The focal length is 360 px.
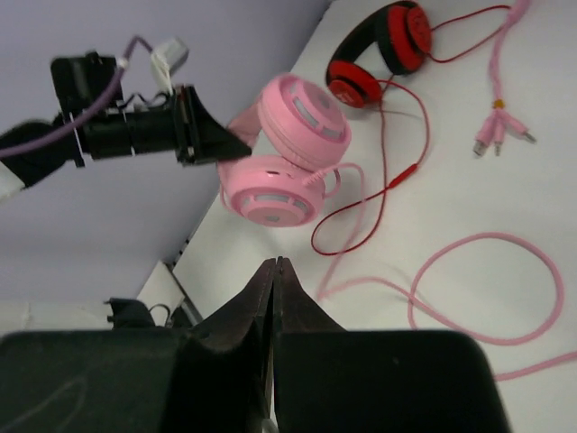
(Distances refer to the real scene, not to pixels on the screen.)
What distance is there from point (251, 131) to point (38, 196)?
0.464 meters

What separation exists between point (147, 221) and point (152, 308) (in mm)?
189

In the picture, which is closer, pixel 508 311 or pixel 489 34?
pixel 508 311

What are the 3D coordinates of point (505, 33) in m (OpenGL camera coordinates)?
(0.257, 0.222, -0.421)

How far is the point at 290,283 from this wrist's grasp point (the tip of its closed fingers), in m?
0.038

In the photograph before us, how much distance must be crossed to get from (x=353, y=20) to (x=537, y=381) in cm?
65.6

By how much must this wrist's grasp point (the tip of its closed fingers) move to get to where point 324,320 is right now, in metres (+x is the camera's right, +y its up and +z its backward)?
(0.013, -0.004, 0.066)

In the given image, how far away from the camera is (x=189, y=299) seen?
2.217ft

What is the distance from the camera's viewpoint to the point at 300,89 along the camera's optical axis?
0.332 metres

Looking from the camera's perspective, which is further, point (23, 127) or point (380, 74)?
point (380, 74)

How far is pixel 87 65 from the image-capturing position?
1.282 feet

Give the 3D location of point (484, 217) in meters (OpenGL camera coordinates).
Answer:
(0.192, 0.001, -0.350)

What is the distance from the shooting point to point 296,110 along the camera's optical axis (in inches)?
12.78

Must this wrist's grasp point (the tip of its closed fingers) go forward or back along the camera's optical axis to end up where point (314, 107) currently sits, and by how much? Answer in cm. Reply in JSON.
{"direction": "forward", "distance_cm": 17.8}

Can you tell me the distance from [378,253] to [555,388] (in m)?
0.203

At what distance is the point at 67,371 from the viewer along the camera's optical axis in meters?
0.031

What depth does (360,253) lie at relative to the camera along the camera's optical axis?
1.438 ft

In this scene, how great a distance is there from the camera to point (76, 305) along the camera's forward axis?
0.490m

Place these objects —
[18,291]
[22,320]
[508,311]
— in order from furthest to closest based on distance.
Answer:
[18,291], [22,320], [508,311]

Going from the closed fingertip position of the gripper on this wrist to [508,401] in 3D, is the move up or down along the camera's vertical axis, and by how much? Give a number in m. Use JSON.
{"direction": "down", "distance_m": 0.124}

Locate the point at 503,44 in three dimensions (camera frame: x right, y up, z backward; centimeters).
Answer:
(25.4, 20.8, -41.9)

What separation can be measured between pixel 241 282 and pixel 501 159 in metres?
0.405

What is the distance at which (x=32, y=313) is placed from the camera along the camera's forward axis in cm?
44.7

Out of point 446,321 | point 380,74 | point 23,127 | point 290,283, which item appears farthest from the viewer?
point 380,74

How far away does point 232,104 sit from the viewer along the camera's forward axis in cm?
79.6

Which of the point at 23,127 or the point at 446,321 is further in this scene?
the point at 23,127

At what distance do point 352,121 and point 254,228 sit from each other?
241 mm
